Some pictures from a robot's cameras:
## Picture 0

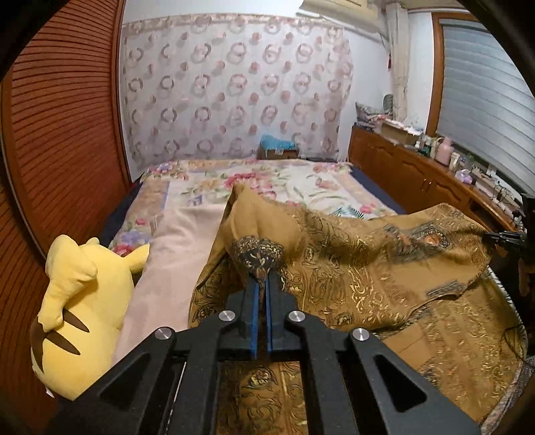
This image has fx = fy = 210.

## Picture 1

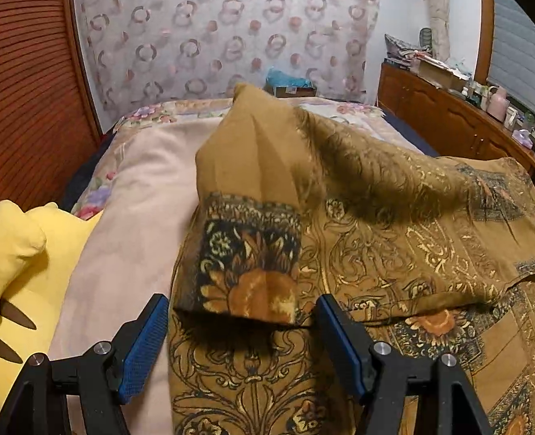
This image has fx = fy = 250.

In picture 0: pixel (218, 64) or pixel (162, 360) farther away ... pixel (218, 64)
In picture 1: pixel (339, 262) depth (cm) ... 13
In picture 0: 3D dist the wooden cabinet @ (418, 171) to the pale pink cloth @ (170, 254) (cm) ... 169
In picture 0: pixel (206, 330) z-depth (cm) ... 7
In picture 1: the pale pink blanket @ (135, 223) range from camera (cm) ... 14
